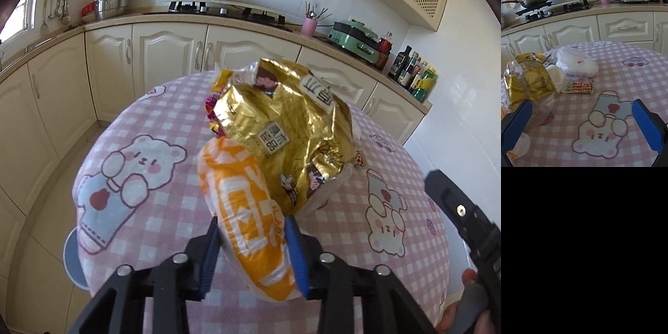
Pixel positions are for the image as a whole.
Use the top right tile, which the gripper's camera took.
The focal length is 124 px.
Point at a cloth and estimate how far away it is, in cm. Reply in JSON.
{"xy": [622, 165], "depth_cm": 11.1}
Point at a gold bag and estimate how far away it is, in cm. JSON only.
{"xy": [530, 83], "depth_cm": 18.3}
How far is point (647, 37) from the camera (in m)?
0.779
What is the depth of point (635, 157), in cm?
11.6
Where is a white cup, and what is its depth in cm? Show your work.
Position in the image: (557, 77)
Opposite edges: (552, 64), (564, 90)
Apparent size = √((564 − 552)² + (90 − 64)²) = 29 px
Real size ≈ 6.2 cm
Depth = focal length × real size / apparent size = 124 × 6.2 / 29 = 26.5 cm
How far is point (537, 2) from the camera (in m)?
1.016
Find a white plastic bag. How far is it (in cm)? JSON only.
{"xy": [576, 61], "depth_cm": 27.8}
